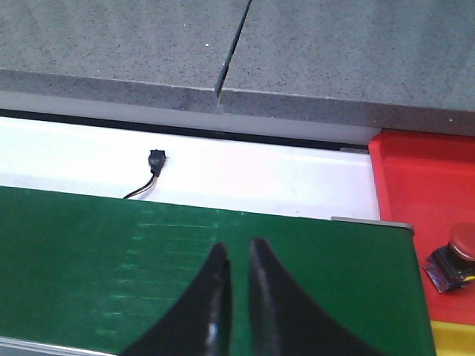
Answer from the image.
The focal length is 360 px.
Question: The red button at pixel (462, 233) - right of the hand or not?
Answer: yes

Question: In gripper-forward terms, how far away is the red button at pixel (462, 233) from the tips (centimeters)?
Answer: 20.6 centimeters

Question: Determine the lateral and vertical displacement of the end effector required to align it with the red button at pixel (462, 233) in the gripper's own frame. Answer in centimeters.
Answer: right by 20.8 centimeters, down by 10.6 centimeters

